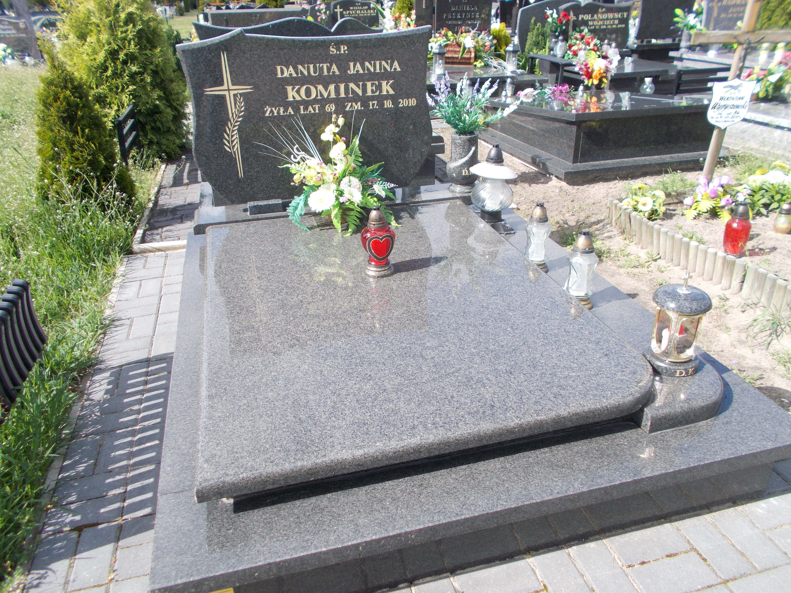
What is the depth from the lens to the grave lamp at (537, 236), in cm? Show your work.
Edge pixels: (541, 200), (539, 268)
Physical size across the line of sight ≈ 28.0 cm
Size in pixels = √((541 - 539)² + (268 - 200)²) = 68 px
Focal length ≈ 590 px
Distance = focal length × physical size / size in pixels = 590 × 28.0 / 68 = 242.9 cm
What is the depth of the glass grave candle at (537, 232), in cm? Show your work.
Edge pixels: (543, 201), (537, 266)
Physical size across the line of sight ≈ 27.0 cm
Size in pixels = √((543 - 537)² + (266 - 201)²) = 65 px
Distance = focal length × physical size / size in pixels = 590 × 27.0 / 65 = 245.1 cm
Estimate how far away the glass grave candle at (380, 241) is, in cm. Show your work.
Edge pixels: (377, 205), (377, 277)
Physical size across the line of sight ≈ 26.5 cm
Size in pixels = 277 - 205 = 72 px
Distance = focal length × physical size / size in pixels = 590 × 26.5 / 72 = 217.2 cm
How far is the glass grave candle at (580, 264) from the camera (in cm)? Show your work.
Edge pixels: (588, 229), (580, 302)
Physical size across the line of sight ≈ 26.1 cm
Size in pixels = √((588 - 580)² + (302 - 229)²) = 73 px
Distance = focal length × physical size / size in pixels = 590 × 26.1 / 73 = 210.9 cm
